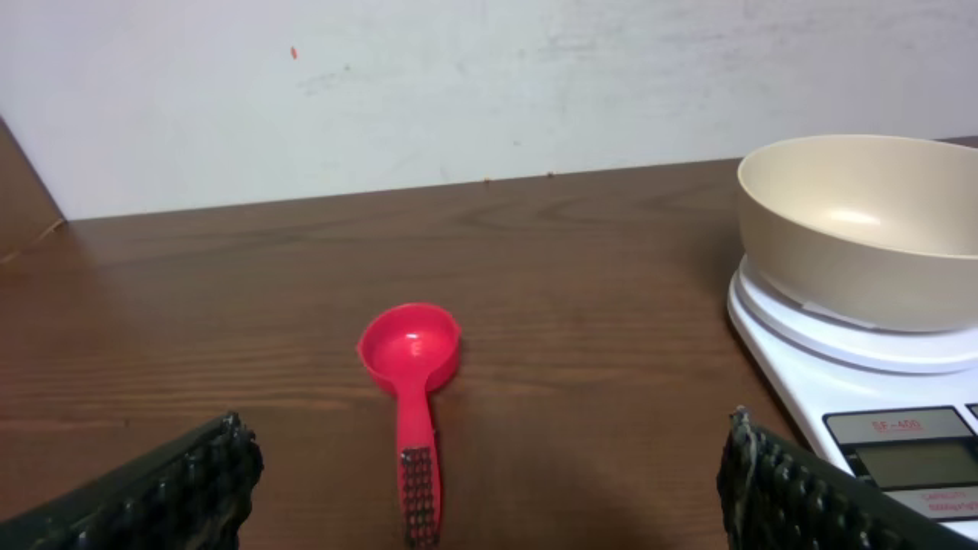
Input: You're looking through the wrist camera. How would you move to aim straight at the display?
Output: right 20.0 centimeters; down 10.7 centimeters
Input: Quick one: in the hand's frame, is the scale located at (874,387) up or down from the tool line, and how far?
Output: down 9.7 centimeters
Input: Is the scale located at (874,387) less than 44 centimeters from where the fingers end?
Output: yes
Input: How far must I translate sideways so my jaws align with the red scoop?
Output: left 5.8 centimeters
